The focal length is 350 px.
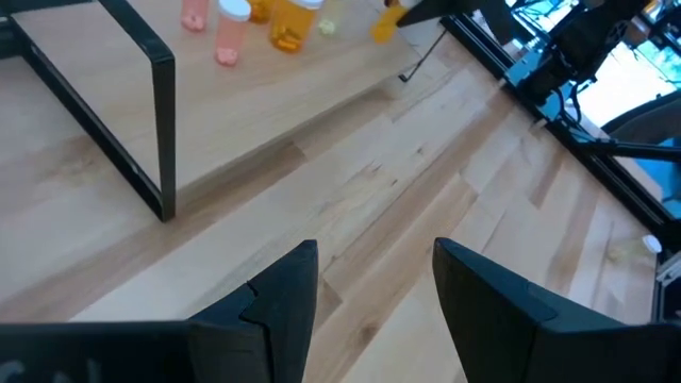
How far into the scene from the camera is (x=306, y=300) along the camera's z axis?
8.7 centimetres

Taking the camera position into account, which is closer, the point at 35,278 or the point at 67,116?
the point at 35,278

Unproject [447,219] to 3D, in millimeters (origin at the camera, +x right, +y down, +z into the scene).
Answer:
(130, 31, 432)

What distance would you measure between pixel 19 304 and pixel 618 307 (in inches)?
26.41

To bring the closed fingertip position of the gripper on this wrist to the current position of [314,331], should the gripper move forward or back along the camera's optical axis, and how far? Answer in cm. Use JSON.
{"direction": "forward", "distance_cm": 19.0}

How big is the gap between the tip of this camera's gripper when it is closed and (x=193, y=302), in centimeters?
21.7

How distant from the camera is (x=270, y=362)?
0.061 meters

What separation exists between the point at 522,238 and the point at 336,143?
291mm

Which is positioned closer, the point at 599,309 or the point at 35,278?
the point at 35,278

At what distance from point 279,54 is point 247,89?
2.75 inches

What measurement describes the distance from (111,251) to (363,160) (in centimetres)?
27.0

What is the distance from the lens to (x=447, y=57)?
2.057 ft

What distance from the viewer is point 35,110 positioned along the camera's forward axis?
288mm

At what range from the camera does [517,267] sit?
0.444 meters

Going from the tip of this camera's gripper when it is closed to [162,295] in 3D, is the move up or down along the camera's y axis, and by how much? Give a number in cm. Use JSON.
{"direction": "down", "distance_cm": 5.8}

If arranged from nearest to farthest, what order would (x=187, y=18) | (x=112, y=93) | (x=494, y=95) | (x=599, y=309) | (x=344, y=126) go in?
(x=112, y=93)
(x=187, y=18)
(x=344, y=126)
(x=599, y=309)
(x=494, y=95)

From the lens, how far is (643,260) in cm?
57.6

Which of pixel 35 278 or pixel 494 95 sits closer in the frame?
pixel 35 278

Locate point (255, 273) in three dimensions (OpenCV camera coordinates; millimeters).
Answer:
(-77, 69, 302)

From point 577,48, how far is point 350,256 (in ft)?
1.741

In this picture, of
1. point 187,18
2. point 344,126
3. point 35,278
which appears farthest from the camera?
point 344,126

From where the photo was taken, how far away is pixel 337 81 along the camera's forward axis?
15.69 inches

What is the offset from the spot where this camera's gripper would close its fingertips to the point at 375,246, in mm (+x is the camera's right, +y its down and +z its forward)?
(23, 35, 258)

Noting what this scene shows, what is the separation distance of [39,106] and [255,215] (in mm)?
202

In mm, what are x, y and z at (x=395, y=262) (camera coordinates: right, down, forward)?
(55, 72, 369)

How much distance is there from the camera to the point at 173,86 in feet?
0.568

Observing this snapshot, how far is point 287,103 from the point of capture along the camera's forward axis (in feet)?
1.147
